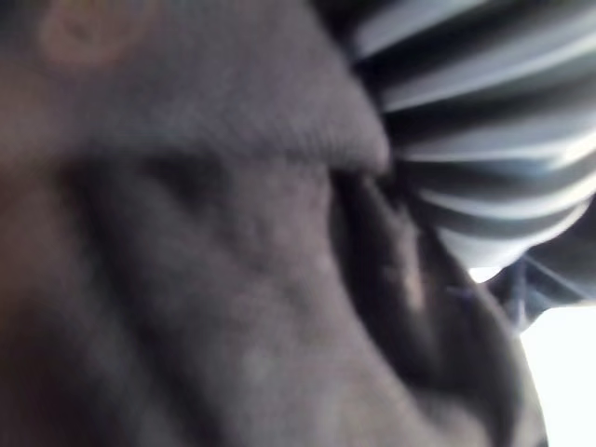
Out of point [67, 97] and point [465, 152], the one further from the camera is point [465, 152].
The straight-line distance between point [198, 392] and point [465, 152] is sixty-nine millimetres.
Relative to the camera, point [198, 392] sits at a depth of forty-three millimetres.
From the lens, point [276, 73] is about fifty-three millimetres away.
